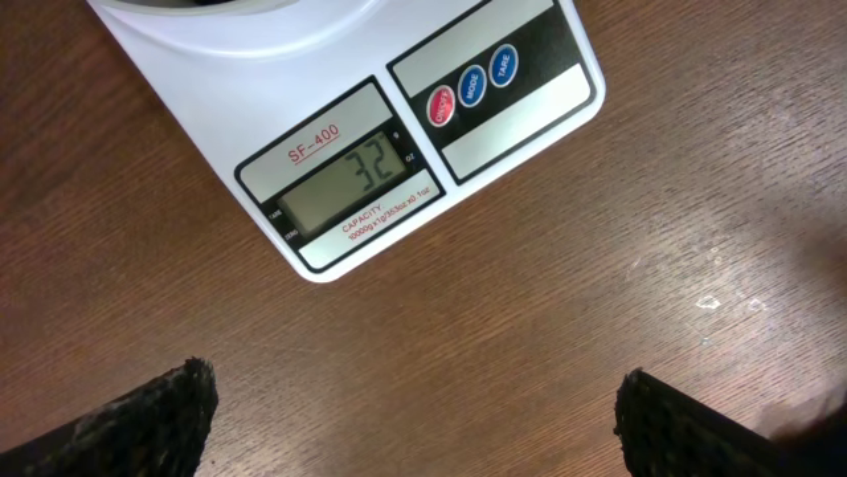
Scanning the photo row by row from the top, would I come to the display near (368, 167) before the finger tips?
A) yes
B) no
A)
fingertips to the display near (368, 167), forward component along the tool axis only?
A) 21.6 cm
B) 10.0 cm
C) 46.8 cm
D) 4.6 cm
B)
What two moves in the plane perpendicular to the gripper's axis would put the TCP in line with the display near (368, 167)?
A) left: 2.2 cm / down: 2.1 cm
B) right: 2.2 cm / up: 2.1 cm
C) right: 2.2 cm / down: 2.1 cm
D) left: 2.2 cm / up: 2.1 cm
D)
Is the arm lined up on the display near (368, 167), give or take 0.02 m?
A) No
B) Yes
A)
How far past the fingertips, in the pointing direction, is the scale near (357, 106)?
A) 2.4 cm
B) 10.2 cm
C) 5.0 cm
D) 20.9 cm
B)
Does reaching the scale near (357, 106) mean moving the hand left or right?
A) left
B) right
A)
